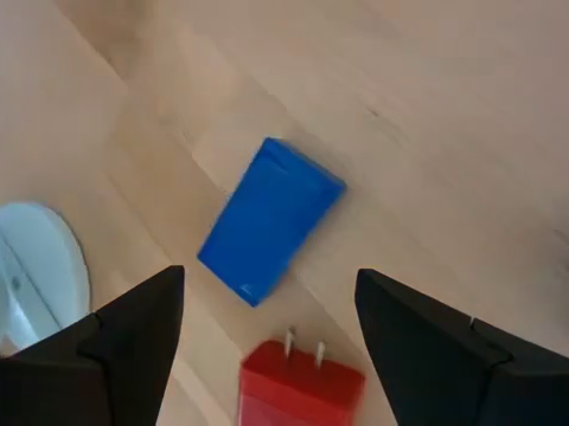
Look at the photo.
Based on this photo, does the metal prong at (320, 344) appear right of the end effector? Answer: yes
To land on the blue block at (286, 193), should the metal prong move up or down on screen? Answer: up
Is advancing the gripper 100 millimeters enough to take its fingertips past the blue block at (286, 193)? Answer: yes
